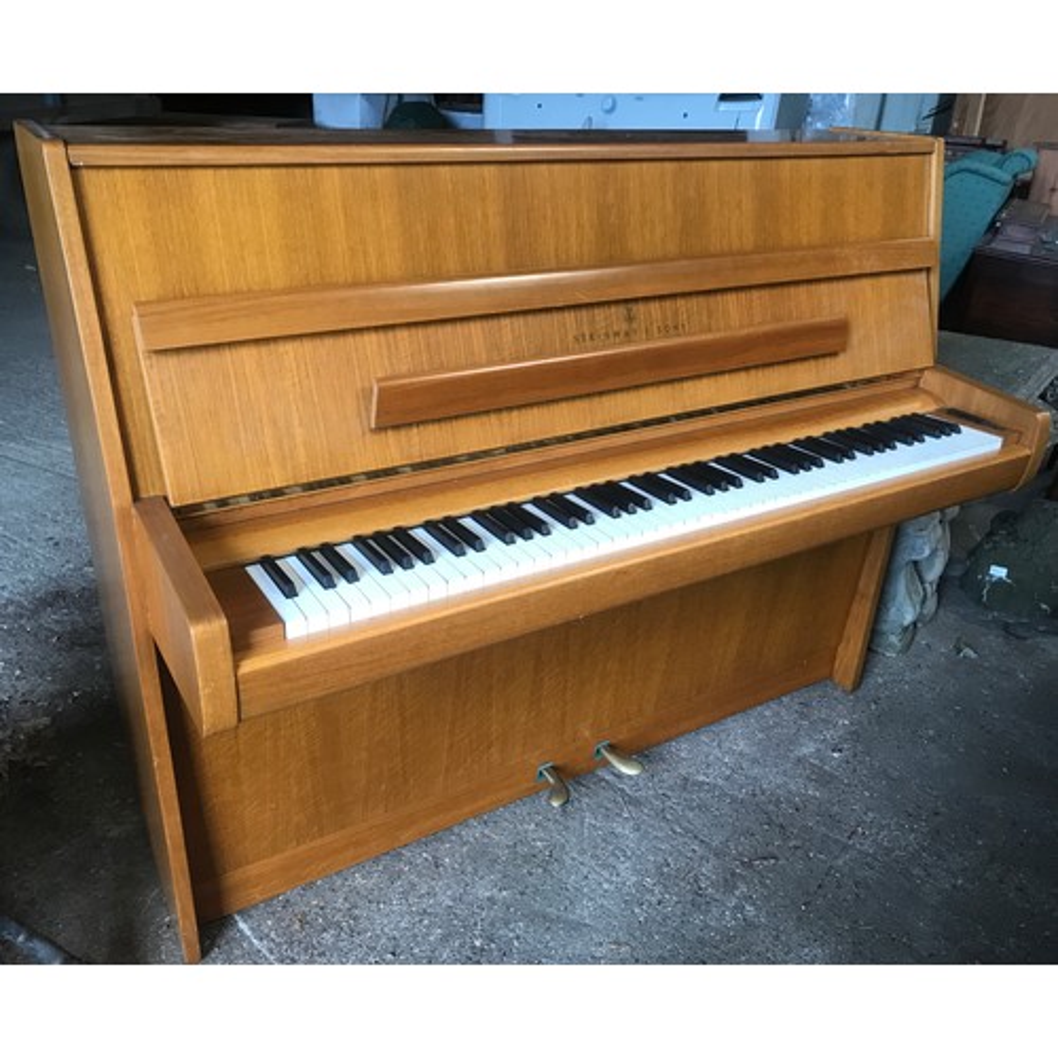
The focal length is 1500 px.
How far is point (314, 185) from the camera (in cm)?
210.5
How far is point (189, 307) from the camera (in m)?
2.024
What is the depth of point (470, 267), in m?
2.264
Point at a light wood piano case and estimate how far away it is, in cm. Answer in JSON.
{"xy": [466, 405], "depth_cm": 226.4}
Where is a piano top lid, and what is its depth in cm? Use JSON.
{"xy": [445, 144], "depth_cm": 221.8}
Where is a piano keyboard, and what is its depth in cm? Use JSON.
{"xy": [595, 523], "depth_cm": 224.7}
